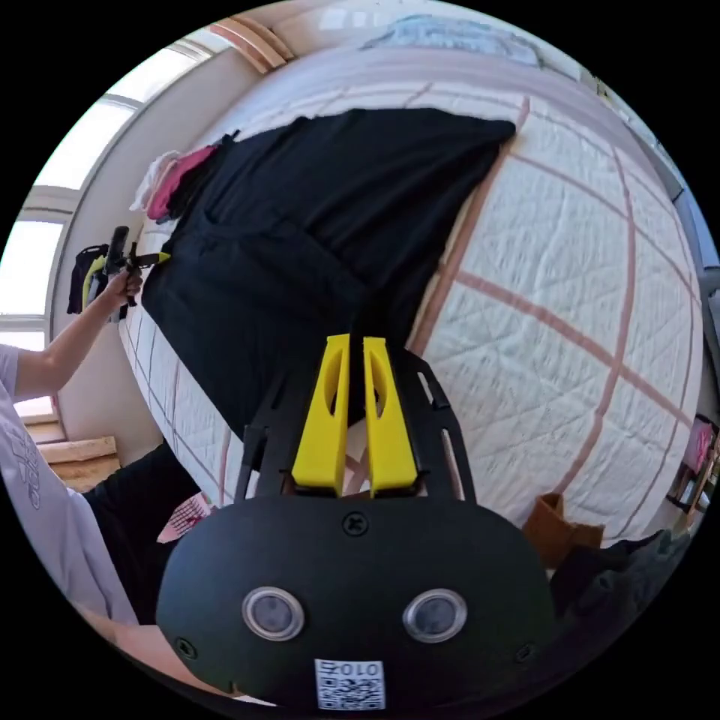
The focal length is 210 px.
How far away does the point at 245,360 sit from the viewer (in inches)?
9.82

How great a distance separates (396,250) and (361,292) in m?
0.056

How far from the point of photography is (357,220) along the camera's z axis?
0.198 m

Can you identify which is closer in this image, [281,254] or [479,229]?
[479,229]

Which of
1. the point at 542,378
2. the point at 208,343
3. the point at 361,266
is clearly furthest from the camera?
the point at 208,343

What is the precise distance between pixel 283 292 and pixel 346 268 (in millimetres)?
81

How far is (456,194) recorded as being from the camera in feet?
0.530

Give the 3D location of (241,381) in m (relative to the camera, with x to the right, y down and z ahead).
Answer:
(-0.160, 0.018, 0.253)

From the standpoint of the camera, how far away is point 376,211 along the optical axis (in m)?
0.190

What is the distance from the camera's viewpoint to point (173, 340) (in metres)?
0.316

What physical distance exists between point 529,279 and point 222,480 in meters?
0.507

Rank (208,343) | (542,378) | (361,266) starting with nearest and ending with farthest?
1. (542,378)
2. (361,266)
3. (208,343)

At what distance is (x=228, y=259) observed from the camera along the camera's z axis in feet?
0.870

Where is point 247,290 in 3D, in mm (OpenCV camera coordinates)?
(-153, -104, 247)

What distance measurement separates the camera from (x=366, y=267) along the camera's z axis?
195 mm

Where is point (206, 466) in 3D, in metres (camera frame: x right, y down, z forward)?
(-0.293, 0.186, 0.309)

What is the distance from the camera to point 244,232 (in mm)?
257

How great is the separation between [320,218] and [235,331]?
0.600 feet

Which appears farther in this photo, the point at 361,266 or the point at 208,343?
the point at 208,343

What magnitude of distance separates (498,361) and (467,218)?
14.4 cm

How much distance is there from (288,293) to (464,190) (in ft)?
0.750

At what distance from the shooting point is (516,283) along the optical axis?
14.9 cm

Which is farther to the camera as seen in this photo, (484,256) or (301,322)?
(301,322)
